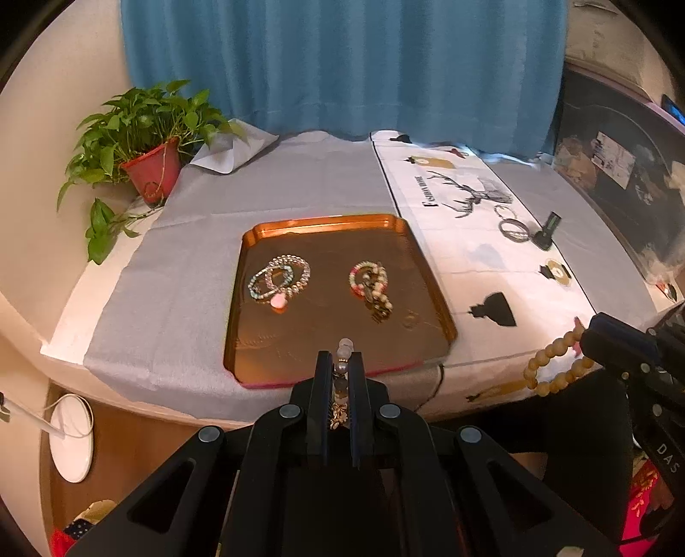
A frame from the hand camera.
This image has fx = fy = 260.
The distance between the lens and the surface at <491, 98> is 0.489 meters.
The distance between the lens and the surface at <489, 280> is 0.334 meters.
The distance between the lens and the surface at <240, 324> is 0.298 meters.
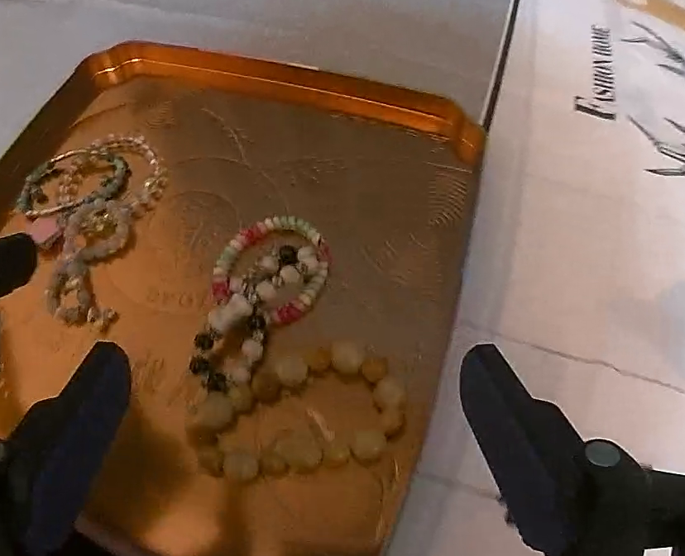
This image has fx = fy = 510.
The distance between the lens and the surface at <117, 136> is 0.264 meters.
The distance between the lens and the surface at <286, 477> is 0.179 meters.
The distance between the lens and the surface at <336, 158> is 0.259 meters.
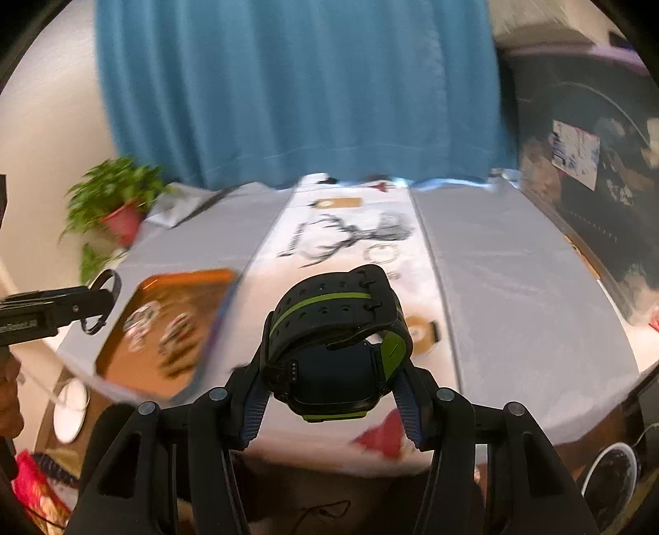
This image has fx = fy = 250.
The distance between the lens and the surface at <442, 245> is 0.417 meters.
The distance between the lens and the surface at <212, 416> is 0.064 meters.
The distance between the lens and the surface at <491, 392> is 0.212 meters.
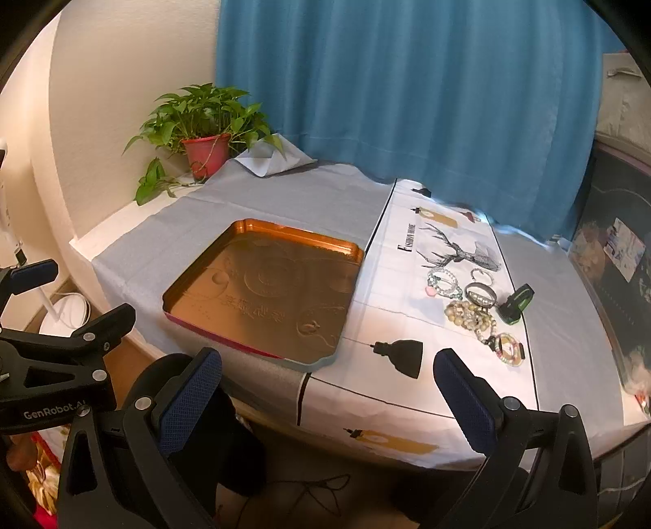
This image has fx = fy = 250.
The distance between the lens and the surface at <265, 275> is 0.376 meters.
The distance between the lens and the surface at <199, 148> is 0.563 meters.
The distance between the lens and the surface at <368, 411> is 0.242 meters.
